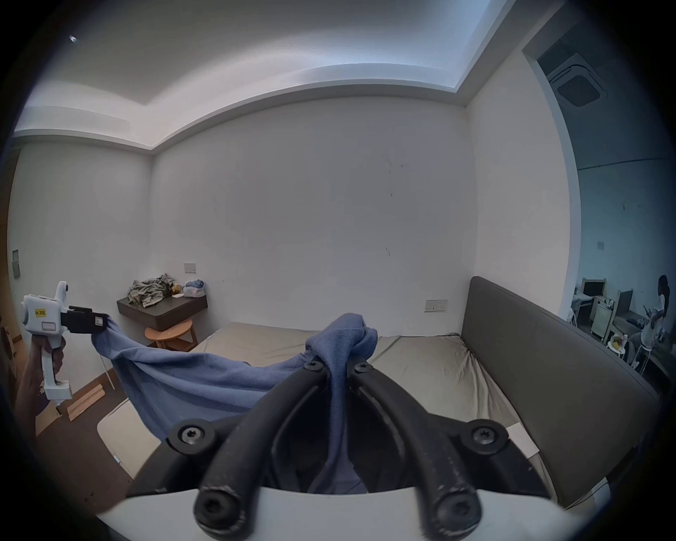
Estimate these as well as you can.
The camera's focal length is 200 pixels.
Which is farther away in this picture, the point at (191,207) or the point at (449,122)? the point at (191,207)
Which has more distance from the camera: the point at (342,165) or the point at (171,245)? the point at (171,245)
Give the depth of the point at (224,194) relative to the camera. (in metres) 1.43 meters
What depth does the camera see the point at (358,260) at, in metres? 1.39 meters
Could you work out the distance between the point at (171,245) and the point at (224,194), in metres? 0.87 meters
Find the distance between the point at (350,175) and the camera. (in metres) 1.29 meters
